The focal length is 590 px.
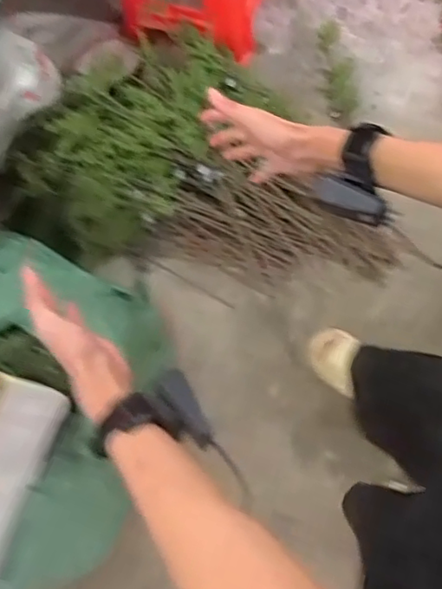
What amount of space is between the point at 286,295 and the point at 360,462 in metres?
0.414

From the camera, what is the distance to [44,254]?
1.277 meters

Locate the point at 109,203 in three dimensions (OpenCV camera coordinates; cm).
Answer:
(-25.5, -22.1, 136.6)

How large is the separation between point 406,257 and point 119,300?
2.293ft

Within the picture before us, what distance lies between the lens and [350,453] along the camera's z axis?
1394 mm

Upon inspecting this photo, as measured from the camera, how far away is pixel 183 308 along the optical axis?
1.461 m

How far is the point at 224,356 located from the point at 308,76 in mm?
788

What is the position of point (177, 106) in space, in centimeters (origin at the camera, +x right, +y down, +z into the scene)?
(-9.8, -44.7, 132.6)

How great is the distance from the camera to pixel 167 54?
1.360m

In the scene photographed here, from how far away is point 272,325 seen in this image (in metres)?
1.450

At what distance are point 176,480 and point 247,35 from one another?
1370 mm

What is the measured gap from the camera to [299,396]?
1424 mm

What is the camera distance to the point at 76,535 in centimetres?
114.5

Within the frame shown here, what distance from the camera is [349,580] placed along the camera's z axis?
1.272m

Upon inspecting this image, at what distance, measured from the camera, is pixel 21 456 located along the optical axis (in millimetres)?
992

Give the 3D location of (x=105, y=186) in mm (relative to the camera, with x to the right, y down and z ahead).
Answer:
(-262, -258, 1341)

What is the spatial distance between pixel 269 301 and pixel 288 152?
35.01 inches

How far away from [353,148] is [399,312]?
3.225ft
